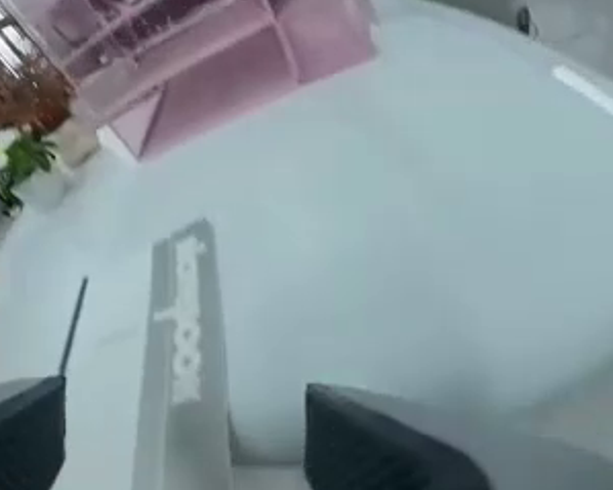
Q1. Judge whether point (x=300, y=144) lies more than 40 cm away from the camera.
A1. no

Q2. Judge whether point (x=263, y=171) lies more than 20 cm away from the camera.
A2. yes

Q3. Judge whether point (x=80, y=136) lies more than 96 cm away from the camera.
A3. no

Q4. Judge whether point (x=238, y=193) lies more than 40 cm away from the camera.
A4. no

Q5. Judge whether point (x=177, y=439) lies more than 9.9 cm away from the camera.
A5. yes

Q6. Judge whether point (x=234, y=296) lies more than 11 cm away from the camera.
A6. yes

